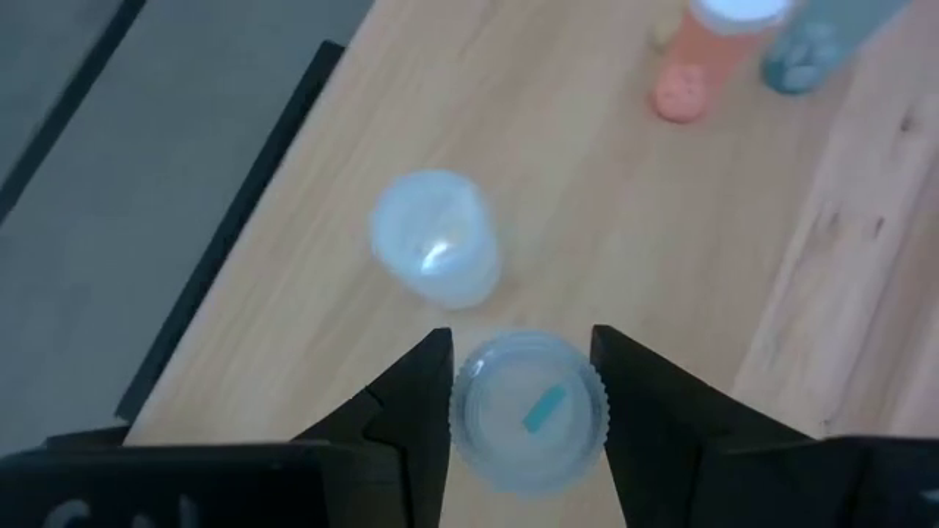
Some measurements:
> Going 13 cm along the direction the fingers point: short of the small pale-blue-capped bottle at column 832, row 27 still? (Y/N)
N
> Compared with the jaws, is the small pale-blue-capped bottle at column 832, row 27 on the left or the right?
Right, as far as I can tell.
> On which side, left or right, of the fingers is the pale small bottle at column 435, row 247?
Left for the pale small bottle at column 435, row 247.
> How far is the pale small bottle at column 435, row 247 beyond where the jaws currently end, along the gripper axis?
Approx. 24 mm.
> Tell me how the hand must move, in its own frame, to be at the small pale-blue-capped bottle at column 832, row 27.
Go 112 mm to the right, 79 mm up and 83 mm forward.
